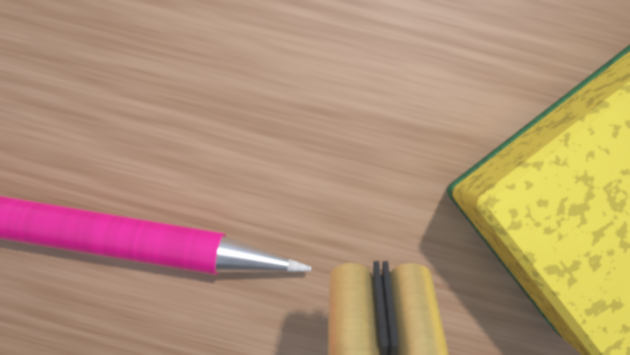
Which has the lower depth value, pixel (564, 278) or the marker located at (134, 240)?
pixel (564, 278)
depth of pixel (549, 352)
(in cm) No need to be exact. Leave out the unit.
15
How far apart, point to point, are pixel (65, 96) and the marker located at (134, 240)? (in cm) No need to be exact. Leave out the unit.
5
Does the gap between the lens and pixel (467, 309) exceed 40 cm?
no
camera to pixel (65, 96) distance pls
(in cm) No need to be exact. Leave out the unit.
15
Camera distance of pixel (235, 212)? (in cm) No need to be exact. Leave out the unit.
15
